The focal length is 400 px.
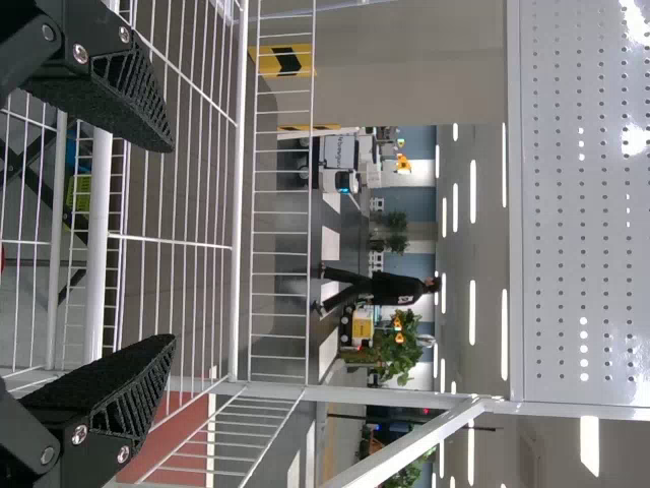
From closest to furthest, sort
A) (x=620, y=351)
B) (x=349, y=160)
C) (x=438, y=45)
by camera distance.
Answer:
(x=620, y=351), (x=438, y=45), (x=349, y=160)

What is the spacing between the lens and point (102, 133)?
282 mm

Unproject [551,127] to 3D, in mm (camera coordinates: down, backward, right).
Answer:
(-138, -477, 267)

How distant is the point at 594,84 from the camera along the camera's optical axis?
0.474 m

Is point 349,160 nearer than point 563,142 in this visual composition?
No

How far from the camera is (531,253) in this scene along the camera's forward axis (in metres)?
0.472

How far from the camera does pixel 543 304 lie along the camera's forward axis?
46.8cm

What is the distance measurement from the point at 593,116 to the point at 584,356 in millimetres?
284

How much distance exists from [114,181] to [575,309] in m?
0.629

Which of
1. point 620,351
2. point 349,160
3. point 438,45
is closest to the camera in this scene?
point 620,351

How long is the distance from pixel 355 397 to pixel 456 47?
4.717 ft

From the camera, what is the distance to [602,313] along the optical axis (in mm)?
460

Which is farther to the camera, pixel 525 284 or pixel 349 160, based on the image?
pixel 349 160

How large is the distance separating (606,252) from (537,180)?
0.383 feet

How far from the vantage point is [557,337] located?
0.465 meters

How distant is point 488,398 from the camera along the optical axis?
47.9cm

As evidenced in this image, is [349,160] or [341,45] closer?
[341,45]

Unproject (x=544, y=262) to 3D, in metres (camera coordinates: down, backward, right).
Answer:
(0.025, -0.470, 0.254)

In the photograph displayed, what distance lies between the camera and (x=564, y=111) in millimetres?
477

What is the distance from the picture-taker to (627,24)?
472mm

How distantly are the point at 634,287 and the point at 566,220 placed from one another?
10.7cm

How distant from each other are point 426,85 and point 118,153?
1506 mm

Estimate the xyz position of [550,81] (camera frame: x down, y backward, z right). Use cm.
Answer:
(-19.4, -48.0, 26.8)
